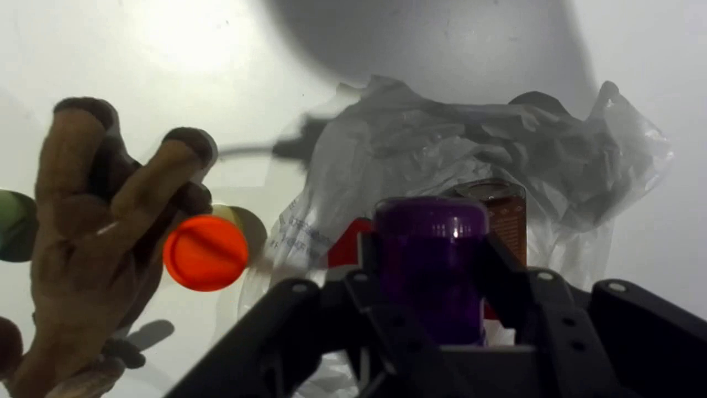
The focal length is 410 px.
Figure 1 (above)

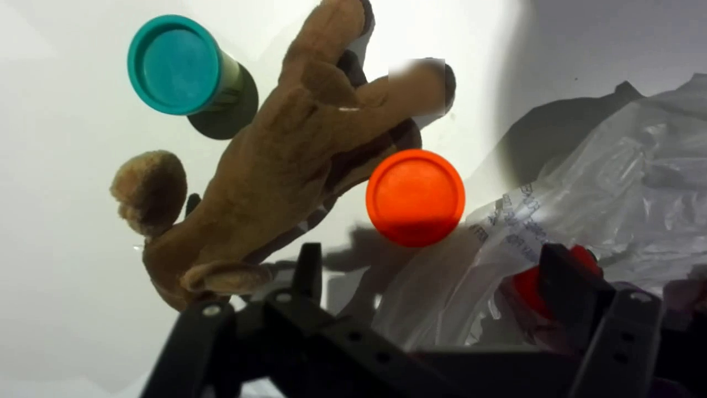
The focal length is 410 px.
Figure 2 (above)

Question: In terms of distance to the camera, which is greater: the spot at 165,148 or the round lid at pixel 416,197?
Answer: spot at 165,148

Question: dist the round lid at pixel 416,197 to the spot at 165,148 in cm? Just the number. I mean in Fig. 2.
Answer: 18.0

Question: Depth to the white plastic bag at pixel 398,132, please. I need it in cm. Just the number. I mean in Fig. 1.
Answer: 27.7

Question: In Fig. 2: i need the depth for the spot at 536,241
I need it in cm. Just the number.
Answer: 21.3

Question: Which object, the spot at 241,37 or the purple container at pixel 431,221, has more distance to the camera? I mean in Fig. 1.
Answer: spot at 241,37

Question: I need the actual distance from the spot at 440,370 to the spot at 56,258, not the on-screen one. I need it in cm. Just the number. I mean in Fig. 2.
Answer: 32.1

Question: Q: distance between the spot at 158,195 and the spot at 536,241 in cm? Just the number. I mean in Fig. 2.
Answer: 19.8

